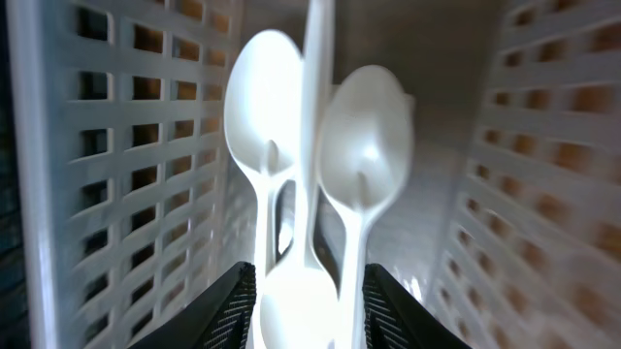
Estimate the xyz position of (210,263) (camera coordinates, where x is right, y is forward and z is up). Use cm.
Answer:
(-4.9, 15.6, -4.5)

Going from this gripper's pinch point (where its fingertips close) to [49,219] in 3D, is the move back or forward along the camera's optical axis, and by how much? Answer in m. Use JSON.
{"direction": "back", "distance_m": 0.025}

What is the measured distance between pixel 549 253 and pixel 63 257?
0.119 meters

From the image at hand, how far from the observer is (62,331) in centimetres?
7.9

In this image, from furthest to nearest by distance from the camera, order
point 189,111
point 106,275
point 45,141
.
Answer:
point 189,111 → point 106,275 → point 45,141

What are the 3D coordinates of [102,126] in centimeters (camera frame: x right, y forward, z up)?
(-5.2, 7.9, 1.2)

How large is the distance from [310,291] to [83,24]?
5.09 inches

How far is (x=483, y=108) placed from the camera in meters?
0.126

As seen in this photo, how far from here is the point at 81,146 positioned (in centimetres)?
7.4

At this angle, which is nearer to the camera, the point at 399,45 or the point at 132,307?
the point at 132,307

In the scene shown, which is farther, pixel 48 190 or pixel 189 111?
pixel 189 111

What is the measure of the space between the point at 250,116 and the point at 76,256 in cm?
7.7

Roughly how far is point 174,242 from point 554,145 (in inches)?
5.04

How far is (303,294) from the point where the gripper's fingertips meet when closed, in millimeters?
58

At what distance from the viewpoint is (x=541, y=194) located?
0.084 metres

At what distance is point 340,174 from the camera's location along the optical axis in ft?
0.423

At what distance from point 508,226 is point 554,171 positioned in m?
0.023

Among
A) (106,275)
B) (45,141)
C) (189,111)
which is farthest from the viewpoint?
(189,111)

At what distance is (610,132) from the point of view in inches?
2.62

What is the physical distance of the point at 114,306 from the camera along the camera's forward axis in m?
0.096

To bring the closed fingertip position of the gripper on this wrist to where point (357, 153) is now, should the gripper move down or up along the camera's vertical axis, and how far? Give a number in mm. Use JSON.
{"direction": "up", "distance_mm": 43}

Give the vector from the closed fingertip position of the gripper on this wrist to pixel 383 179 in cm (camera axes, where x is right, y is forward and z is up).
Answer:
(3.1, 3.3, 3.2)

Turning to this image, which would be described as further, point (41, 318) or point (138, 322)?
point (138, 322)

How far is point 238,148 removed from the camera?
129 millimetres

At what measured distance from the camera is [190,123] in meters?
0.117

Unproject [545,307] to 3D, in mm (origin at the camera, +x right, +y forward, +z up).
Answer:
(58, 75, -33)

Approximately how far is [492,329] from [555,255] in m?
0.034
